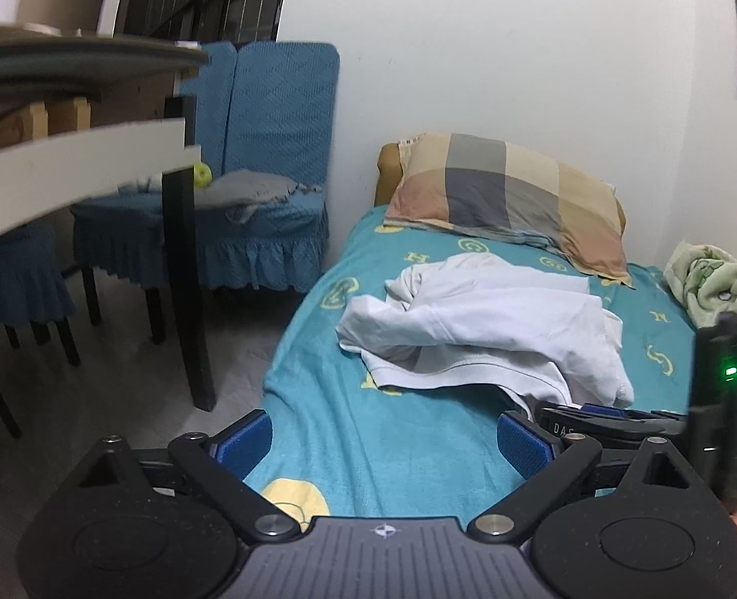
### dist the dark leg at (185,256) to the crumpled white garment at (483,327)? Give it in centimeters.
65.3 cm

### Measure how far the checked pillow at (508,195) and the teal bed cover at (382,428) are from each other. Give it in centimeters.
83.6 cm

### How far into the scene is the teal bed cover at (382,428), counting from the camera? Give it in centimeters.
34.6 cm

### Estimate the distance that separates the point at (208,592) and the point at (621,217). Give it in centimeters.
140.0 cm

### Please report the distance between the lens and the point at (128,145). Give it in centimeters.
44.9 cm

